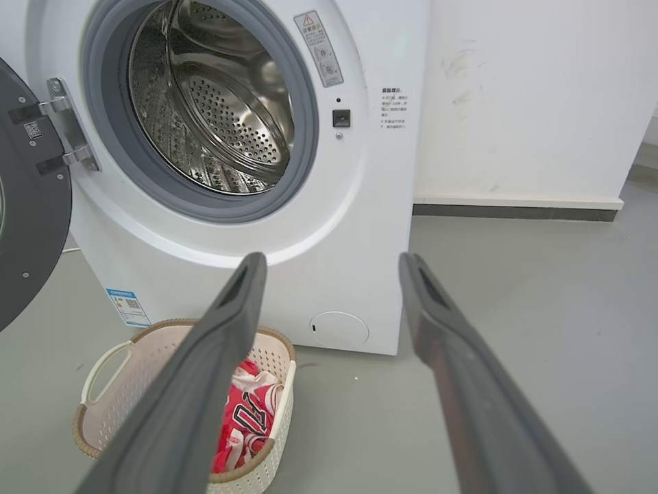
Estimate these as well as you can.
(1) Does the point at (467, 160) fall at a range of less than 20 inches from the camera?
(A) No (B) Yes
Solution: A
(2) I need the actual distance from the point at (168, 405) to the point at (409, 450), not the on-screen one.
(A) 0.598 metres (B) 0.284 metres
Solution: A
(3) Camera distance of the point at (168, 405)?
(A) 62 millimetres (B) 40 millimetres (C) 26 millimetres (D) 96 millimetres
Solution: A
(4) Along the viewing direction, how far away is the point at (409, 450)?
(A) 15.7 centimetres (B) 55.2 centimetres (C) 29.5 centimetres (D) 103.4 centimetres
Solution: B
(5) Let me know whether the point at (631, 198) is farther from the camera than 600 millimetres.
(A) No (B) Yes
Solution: B
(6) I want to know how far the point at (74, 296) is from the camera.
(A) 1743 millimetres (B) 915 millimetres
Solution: B
